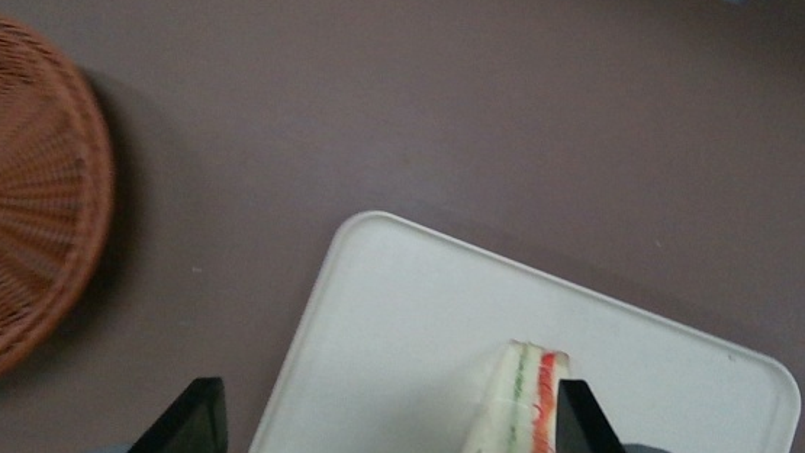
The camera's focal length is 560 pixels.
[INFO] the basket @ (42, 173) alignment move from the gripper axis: 296 mm left and 32 mm up
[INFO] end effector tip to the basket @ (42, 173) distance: 412 mm
